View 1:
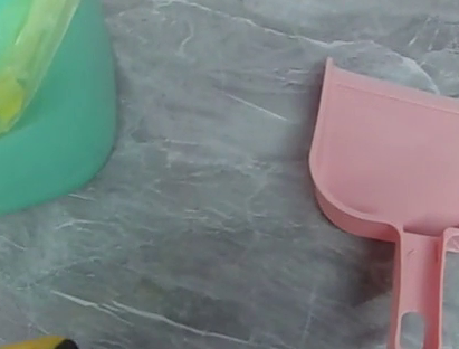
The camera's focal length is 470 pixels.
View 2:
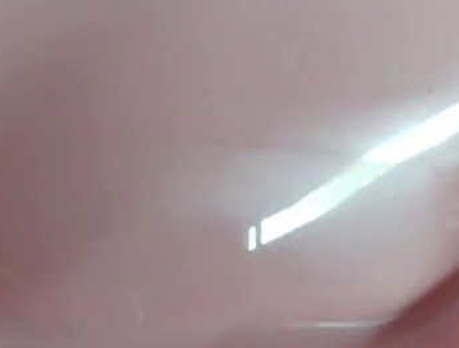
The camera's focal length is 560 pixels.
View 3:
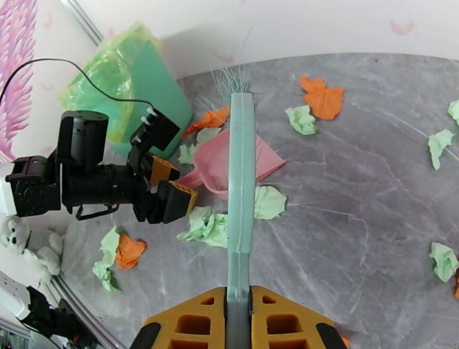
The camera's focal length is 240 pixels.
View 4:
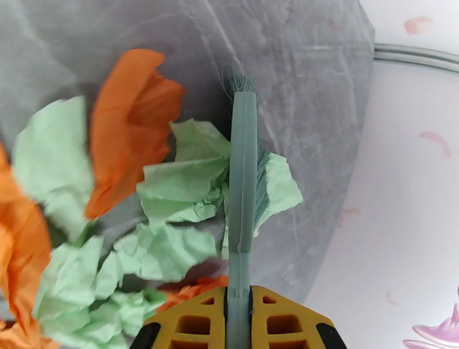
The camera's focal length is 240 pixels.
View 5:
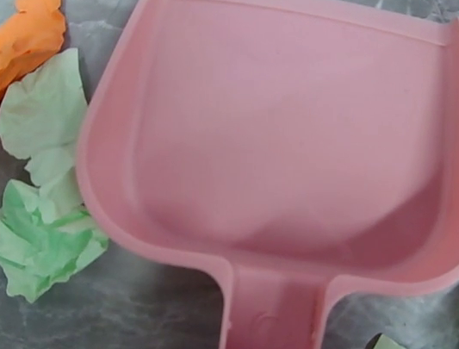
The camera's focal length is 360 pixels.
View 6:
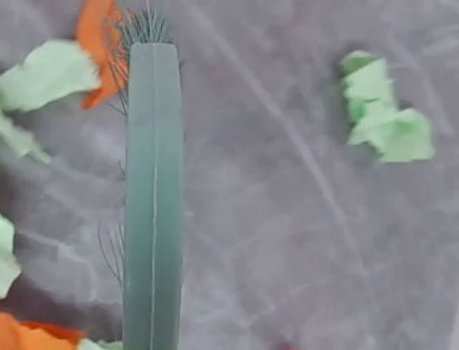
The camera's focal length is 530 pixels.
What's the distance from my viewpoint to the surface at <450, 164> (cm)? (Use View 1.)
About 28.9 centimeters.

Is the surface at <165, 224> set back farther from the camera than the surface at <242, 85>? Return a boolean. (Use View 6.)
False

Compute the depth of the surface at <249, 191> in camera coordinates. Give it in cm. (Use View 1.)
About 29.0 centimeters.

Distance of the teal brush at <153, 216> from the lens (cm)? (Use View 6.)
About 8.3 centimeters.

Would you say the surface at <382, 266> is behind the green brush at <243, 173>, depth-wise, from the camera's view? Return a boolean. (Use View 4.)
True

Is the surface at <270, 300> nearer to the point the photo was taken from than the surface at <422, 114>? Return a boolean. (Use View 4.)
True

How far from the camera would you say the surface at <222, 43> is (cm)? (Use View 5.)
About 14.6 centimeters.

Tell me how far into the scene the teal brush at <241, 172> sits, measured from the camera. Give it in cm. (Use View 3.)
About 8.5 centimeters.

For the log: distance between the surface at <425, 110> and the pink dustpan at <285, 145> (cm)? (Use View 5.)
About 6.1 centimeters.

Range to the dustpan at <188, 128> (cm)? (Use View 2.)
About 9.5 centimeters.

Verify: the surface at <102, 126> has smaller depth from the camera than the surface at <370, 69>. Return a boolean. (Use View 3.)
True

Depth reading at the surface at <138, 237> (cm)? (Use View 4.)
About 14.1 centimeters.

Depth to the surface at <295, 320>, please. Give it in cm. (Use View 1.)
About 25.1 centimeters.

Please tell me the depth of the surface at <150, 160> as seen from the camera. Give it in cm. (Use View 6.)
About 8.5 centimeters.

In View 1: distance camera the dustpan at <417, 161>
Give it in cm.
About 29.2 centimeters.

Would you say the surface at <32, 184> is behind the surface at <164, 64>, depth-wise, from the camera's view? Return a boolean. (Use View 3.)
False

